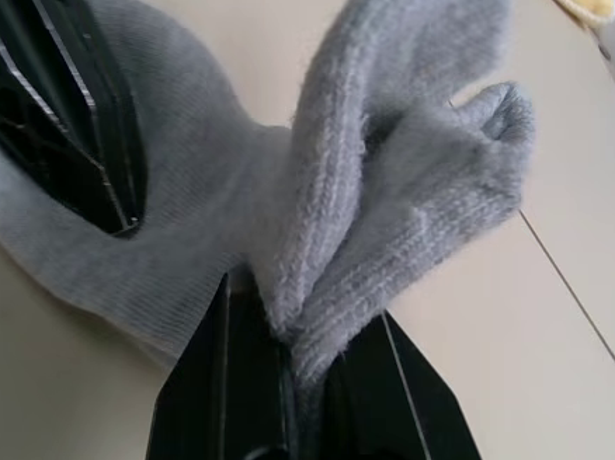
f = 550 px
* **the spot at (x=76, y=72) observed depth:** 12.0 centimeters
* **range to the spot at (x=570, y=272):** 28.5 centimeters
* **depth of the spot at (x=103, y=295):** 11.6 centimeters
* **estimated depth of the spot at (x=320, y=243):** 6.5 centimeters
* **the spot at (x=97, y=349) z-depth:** 11.3 centimeters
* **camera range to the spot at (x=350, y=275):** 6.5 centimeters
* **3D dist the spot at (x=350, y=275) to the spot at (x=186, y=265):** 6.3 centimeters
